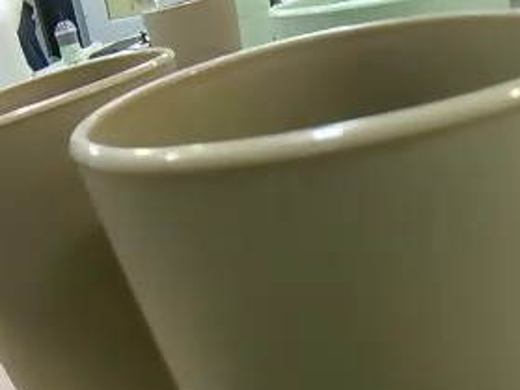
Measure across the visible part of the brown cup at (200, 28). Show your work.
Physical size ≈ 7.9 cm
Edge pixels: (153, 43), (237, 18)
Size in the image = sqrt((237 - 153)^2 + (43 - 18)^2) = 88 px
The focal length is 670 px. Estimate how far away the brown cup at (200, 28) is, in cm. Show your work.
Depth = focal length * physical size / size in the image = 670 * 7.9 / 88 = 60.1 cm
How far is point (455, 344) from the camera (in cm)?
7.1
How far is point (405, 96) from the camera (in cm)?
12.6
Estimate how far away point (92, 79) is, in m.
0.216
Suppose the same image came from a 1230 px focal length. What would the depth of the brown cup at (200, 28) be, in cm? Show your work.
Depth = focal length * physical size / size in the image = 1230 * 7.9 / 88 = 110.4 cm
